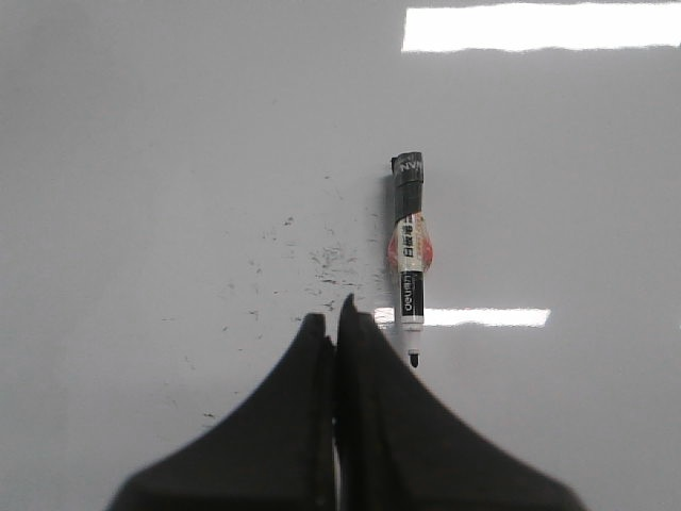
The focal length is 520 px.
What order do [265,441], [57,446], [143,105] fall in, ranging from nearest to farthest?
[265,441], [57,446], [143,105]

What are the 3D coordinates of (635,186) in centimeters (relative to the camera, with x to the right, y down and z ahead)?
(19.9, -3.0, 35.5)

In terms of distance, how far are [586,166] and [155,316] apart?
0.31 metres

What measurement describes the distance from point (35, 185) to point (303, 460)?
37.3 cm

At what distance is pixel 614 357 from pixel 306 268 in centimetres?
20.4

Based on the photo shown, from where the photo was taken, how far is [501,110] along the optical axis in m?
0.37

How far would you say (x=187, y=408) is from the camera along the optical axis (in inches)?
12.93

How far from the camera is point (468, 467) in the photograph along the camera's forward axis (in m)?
0.06

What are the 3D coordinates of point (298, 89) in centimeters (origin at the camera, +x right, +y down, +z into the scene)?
(-3.1, -10.2, 37.8)

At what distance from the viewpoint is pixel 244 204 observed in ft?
1.18

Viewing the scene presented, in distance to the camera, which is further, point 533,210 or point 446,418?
point 533,210

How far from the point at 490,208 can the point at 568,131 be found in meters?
0.08

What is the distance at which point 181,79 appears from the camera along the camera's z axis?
1.252 ft

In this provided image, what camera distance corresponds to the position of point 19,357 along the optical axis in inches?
13.26

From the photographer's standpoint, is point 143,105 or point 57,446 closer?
point 57,446

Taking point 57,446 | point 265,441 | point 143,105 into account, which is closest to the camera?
point 265,441

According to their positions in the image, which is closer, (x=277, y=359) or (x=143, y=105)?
(x=277, y=359)

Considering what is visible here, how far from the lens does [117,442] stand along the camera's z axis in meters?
0.32

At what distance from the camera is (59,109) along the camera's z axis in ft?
1.24

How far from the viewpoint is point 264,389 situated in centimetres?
8.5

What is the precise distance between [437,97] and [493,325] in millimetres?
163

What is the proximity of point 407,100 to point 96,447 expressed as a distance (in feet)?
1.00

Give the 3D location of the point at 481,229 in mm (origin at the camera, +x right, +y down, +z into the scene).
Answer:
(94, -2, 351)
